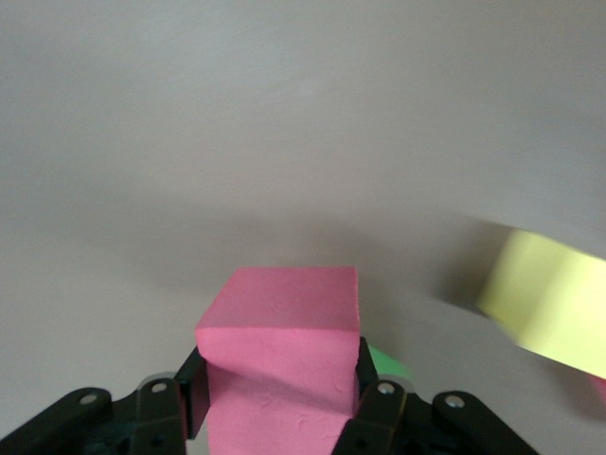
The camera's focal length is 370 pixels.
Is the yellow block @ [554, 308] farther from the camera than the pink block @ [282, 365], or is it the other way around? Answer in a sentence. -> Of the yellow block @ [554, 308] and the pink block @ [282, 365], the one sitting further away is the yellow block.
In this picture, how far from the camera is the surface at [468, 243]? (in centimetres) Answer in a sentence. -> The range from the camera to the surface at [468, 243] is 25.7 centimetres.
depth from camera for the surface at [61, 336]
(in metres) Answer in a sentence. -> Along the camera's viewing axis, the surface at [61, 336] is 0.288 metres out.
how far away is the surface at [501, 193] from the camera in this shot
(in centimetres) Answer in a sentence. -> From where the picture was taken, the surface at [501, 193] is about 24.8 centimetres away.
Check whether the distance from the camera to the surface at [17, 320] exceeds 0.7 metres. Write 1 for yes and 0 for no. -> 0
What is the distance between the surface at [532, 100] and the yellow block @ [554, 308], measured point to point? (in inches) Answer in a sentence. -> The surface at [532, 100] and the yellow block @ [554, 308] are 5.2 inches apart.
